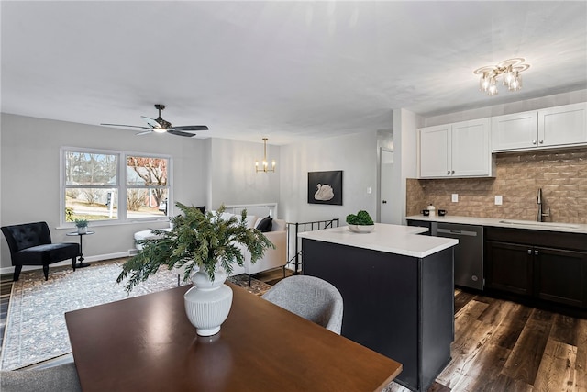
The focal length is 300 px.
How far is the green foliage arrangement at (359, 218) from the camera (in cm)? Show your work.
Opposite edges: (345, 219), (372, 219)
Physical size ≈ 24.4 cm
Size in the image = 372 − 345 = 27 px
Distance = focal length × physical size / size in the image = 300 × 24.4 / 27 = 271.1 cm
